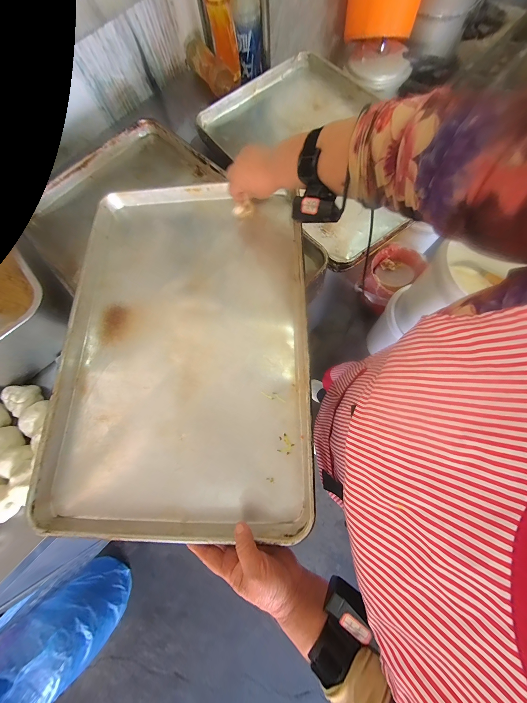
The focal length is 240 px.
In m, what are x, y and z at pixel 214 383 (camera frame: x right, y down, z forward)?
(-0.081, 0.053, 0.398)

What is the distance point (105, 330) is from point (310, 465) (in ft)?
1.353

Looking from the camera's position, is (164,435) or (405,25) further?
(405,25)

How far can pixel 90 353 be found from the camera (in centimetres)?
42.2

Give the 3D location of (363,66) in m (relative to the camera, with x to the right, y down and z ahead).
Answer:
(0.426, -1.218, 1.035)

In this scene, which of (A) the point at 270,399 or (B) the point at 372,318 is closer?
(A) the point at 270,399

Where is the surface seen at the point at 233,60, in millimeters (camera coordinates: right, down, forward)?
(-87, -860, 715)

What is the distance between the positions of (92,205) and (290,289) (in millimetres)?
508

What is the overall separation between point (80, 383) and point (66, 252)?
318 mm

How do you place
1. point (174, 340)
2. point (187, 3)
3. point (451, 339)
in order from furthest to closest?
point (187, 3), point (174, 340), point (451, 339)

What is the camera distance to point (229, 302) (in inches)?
17.54

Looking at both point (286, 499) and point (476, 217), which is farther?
point (286, 499)

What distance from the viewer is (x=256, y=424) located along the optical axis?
37.6cm

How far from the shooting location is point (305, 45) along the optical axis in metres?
1.027

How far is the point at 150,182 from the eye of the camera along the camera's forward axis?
56.1 cm

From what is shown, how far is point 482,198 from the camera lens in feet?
0.609

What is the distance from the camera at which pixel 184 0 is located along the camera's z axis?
69.3 centimetres

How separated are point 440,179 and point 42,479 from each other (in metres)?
0.603

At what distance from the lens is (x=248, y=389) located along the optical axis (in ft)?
1.287

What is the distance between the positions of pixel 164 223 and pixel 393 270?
1137 millimetres

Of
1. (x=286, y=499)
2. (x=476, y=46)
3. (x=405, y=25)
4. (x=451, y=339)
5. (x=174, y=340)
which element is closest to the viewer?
(x=451, y=339)

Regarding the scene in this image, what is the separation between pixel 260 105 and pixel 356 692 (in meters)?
1.111

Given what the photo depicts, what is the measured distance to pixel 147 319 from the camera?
1.447ft
